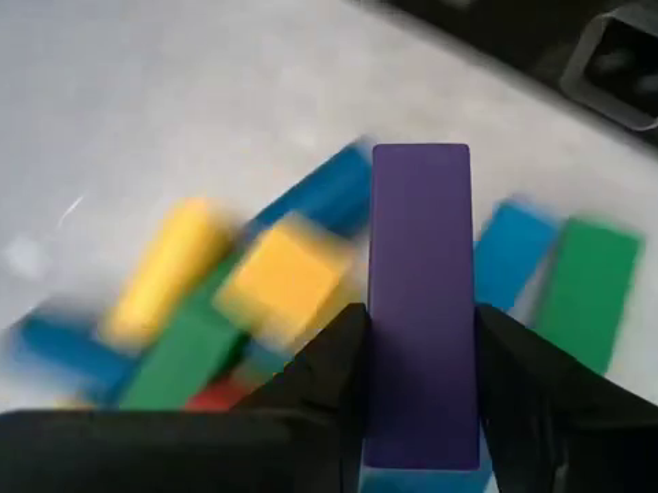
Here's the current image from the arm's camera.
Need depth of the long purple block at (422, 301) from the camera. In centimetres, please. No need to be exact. It's about 9cm away.
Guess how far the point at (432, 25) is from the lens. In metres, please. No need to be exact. Maybe 0.23m.
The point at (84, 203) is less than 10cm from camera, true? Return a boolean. false
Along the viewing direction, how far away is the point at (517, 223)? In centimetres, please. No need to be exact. I'd estimate 17cm.
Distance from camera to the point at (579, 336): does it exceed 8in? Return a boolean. false
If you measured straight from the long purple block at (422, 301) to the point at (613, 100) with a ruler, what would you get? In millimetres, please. I'd say 155mm.
